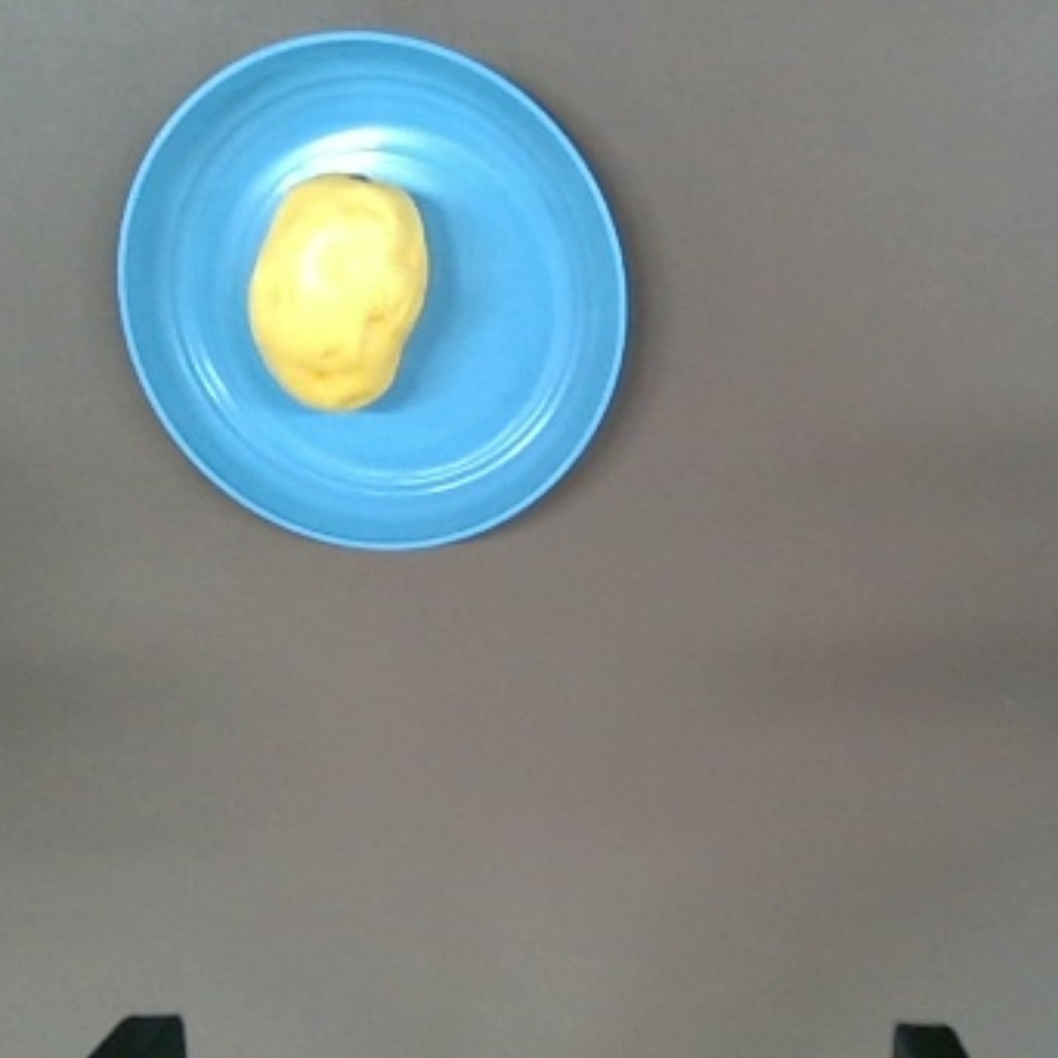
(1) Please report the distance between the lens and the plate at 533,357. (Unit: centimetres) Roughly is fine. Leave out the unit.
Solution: 50
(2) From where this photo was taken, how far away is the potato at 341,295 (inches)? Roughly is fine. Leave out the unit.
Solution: 17
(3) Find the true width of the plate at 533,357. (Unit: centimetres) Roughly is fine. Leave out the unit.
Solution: 20
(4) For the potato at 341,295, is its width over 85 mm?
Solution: No
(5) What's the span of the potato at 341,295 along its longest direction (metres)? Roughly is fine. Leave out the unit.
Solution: 0.09
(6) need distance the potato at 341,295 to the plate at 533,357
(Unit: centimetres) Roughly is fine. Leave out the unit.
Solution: 9
